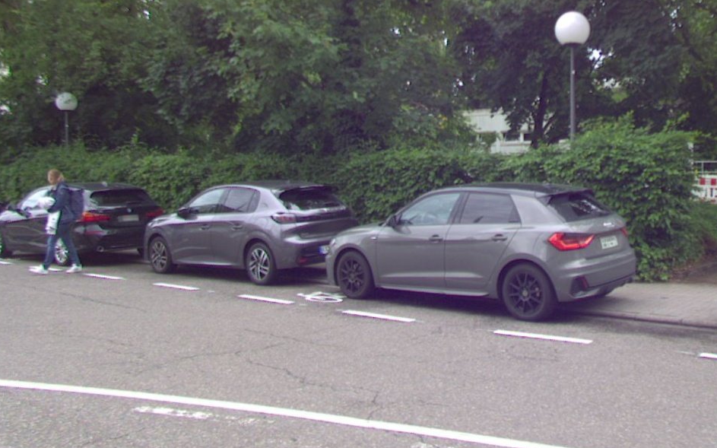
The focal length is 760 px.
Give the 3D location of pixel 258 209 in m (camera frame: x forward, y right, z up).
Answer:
(11.28, -1.39, 0.21)

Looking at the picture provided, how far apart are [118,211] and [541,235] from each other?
29.9 ft

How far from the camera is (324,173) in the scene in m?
14.7

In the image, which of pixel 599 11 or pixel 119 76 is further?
pixel 119 76

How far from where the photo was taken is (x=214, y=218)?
11768 millimetres

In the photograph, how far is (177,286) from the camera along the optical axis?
1125 centimetres

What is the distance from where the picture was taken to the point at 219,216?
11.8m

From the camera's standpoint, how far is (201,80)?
17058 millimetres

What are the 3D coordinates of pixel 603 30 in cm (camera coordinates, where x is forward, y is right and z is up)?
(1308, 443, 339)

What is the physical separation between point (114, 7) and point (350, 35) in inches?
578

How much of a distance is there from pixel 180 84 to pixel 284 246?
7587mm

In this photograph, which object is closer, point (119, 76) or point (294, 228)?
point (294, 228)

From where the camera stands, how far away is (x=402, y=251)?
9008 mm

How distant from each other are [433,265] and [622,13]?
7.09 m

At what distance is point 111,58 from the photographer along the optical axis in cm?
2610

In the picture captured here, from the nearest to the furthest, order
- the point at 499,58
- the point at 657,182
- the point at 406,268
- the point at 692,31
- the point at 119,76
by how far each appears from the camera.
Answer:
the point at 406,268 → the point at 657,182 → the point at 692,31 → the point at 499,58 → the point at 119,76

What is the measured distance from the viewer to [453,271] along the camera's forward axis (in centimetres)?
838

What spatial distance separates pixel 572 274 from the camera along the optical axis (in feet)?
24.6

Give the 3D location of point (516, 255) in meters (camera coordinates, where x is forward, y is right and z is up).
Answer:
(7.89, 1.67, -0.33)

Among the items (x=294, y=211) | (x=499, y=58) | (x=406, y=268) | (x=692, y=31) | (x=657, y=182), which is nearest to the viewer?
(x=406, y=268)

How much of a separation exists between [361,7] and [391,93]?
2284mm

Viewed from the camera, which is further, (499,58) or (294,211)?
(499,58)

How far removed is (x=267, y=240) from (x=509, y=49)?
24.5ft
